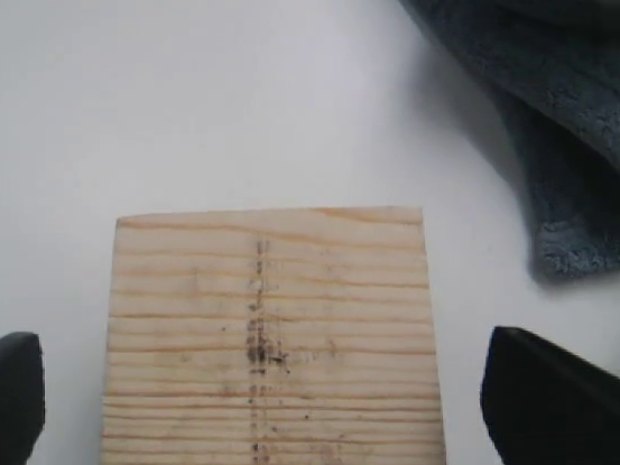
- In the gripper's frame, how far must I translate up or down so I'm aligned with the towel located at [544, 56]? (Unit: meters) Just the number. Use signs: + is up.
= 0.065
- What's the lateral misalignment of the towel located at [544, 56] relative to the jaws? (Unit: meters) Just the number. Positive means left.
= -0.101
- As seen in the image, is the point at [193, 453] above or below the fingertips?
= below
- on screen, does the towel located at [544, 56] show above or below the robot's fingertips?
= above
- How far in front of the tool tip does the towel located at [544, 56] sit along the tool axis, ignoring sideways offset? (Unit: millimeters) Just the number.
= 112
